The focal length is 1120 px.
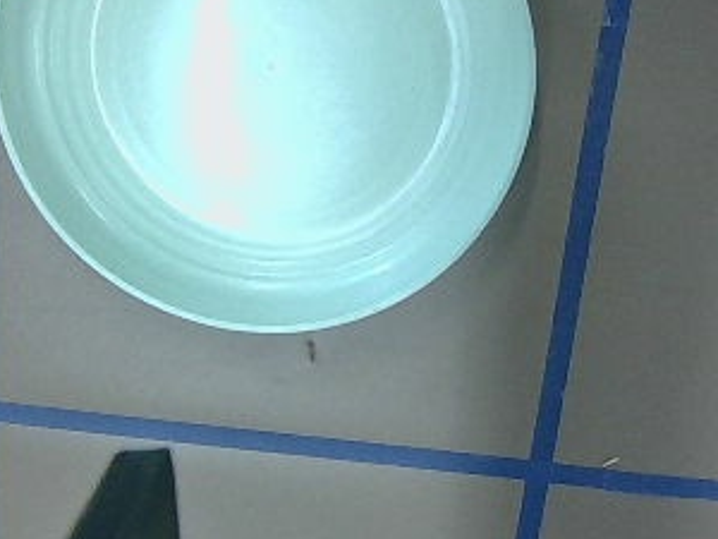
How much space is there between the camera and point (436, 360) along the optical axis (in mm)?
464

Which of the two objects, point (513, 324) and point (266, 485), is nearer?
point (513, 324)

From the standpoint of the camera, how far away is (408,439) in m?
0.478

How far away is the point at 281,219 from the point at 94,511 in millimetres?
311

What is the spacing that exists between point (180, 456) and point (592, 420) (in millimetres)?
175

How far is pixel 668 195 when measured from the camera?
432 mm

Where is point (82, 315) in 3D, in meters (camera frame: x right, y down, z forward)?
(-0.113, 0.018, 0.468)

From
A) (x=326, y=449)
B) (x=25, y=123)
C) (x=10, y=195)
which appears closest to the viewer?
(x=25, y=123)

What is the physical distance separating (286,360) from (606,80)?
0.568 ft

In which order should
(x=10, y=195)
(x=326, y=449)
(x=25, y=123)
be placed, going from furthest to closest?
(x=326, y=449) > (x=10, y=195) > (x=25, y=123)

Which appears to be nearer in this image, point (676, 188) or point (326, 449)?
point (676, 188)

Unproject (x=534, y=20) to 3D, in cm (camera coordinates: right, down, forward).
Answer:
(6.6, -9.3, 41.1)

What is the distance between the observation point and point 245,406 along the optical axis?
18.82 inches

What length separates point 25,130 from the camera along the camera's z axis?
0.417m

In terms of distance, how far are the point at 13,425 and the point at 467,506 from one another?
0.196 meters

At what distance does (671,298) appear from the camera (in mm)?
447

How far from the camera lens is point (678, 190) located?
1.413 feet

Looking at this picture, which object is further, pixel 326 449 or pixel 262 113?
pixel 326 449

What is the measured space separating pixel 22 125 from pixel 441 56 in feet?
0.511

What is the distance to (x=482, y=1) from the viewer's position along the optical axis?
39.5 centimetres

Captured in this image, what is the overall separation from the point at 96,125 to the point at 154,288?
6.5 centimetres

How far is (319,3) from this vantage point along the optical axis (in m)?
0.408

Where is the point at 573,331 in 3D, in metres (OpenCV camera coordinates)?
(0.088, 0.025, 0.455)
